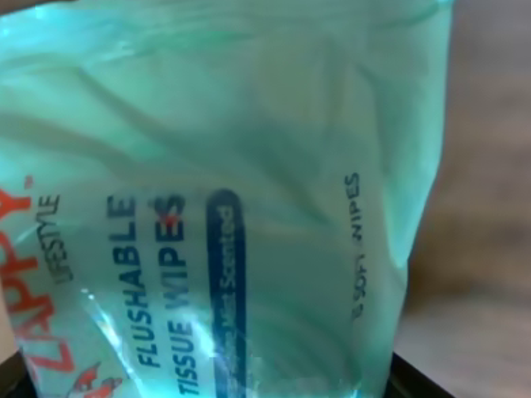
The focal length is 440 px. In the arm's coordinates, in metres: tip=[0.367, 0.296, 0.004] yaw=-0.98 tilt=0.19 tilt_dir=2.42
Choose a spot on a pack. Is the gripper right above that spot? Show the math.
Pack: at (181, 216)
Spot straight below the gripper: (212, 315)
Error right in the image ~ -0.001 m
Error up in the image ~ 0.042 m
Image right, in the arm's axes = (cos(yaw), sin(yaw)) = (cos(-0.98), sin(-0.98)) = (0.557, -0.830)
Image up, in the arm's axes = (-sin(yaw), cos(yaw)) = (0.830, 0.557)
Move = error right * image right + error up * image up = -0.001 * (0.557, -0.830) + 0.042 * (0.830, 0.557) = (0.034, 0.024) m
New position = tip + move = (0.367, 0.296) + (0.034, 0.024) = (0.401, 0.320) m
Distance to move = sqrt(0.034**2 + 0.024**2) = 0.042 m
Lined up (within 0.02 m)? 0.042 >= 0.02, so no
